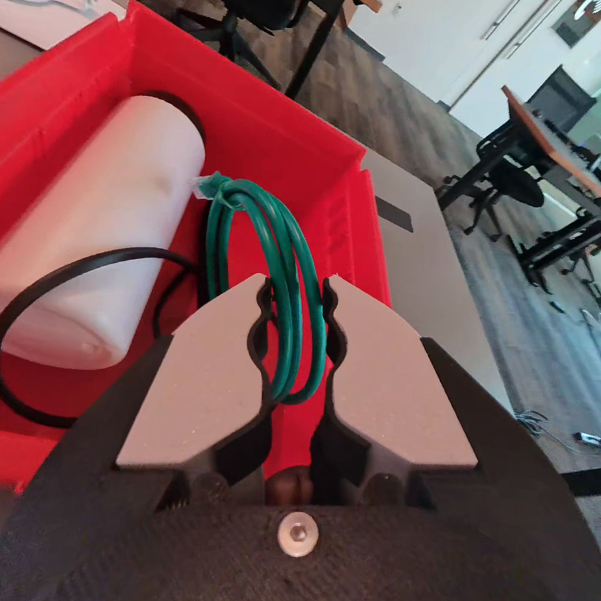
What's nearer the camera in this picture, pixel 522,187 or pixel 470,204?
pixel 522,187
Give the depth of pixel 283,46 relative to the camera. I need it in inches.
104.7
pixel 370,395 vs pixel 100,319, which is further away
pixel 100,319
Estimate depth: pixel 17,476. I need it in inches.
4.8
Please give distance of pixel 283,46 from pixel 522,187. I need it in inches.
82.2
Tell me how far it is between pixel 470,204 and pixel 17,476. I need it in inches.
124.3
Compute the depth of pixel 198,426 in camera coordinates. I need it in inches.
2.7
